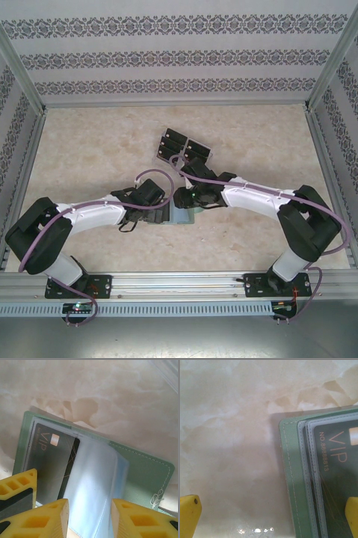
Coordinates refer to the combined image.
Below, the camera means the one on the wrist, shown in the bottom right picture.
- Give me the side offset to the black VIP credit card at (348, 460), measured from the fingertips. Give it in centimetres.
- right by 4.8 centimetres
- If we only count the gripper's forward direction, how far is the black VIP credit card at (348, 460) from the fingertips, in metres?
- 0.011 metres
